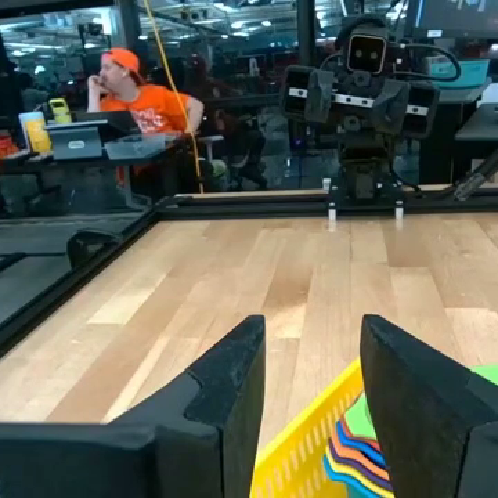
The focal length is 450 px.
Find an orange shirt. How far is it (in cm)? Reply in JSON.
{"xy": [157, 109], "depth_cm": 272.4}
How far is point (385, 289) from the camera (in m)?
0.50
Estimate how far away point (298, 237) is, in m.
0.68
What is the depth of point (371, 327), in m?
0.10
